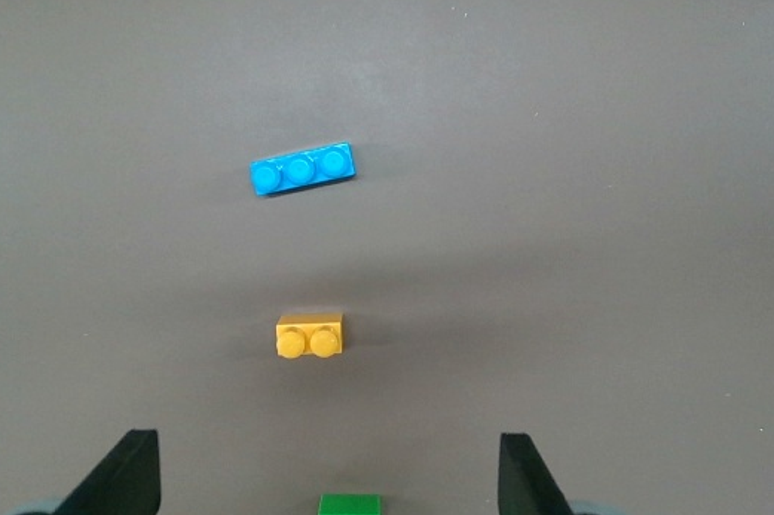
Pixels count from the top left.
Please give the three-axis offset from the jaws to the blue three-stud brick seen at (299,169). Report lengths in millimetres. Roughly is fine.

left: 54, up: 83 and forward: 371

What side-to-side motion aligns the claw with the yellow block seen at (315,333) in millimetres? Roughly is fine.

left: 40

Along the direction of approach, how far does the yellow block seen at (315,333) lie ahead of the tips in millimetres? Roughly is fine. Number only.

376

